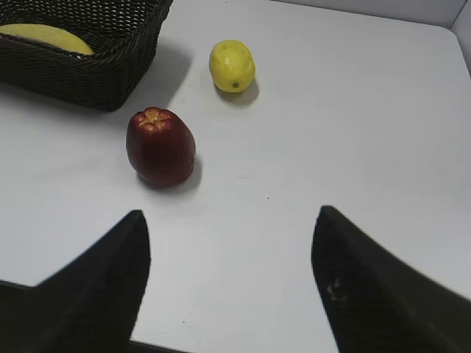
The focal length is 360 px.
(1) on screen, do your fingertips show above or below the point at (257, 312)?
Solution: In the camera image, the fingertips are above the point at (257, 312).
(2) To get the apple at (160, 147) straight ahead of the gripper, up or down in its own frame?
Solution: Move the gripper down.
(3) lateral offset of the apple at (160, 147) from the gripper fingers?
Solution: For the apple at (160, 147): 2.7 inches left.
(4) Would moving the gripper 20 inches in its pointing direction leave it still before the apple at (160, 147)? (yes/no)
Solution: No.
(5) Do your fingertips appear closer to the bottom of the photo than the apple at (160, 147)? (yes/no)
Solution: Yes.
